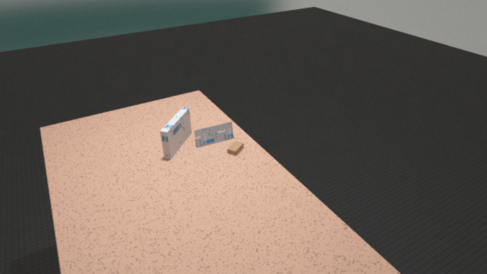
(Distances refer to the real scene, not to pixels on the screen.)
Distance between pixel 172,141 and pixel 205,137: 11.2 cm
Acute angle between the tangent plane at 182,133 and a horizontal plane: 90°
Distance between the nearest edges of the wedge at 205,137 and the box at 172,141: 4.5 cm
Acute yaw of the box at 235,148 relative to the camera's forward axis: 27°
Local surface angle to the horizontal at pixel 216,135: 78°
